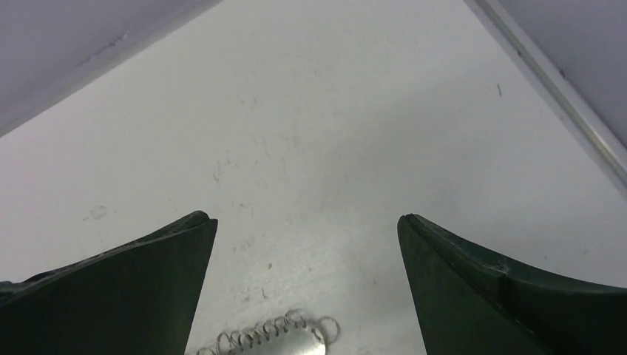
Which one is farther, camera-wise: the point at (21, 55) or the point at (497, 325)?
The point at (21, 55).
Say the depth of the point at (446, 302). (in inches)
3.7 inches.
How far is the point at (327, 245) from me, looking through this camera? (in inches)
12.7 inches.
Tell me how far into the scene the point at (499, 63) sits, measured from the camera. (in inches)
12.6 inches.
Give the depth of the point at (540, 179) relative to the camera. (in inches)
11.2 inches.
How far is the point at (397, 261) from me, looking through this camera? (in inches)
11.8 inches.
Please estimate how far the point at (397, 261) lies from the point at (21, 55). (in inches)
22.4 inches.
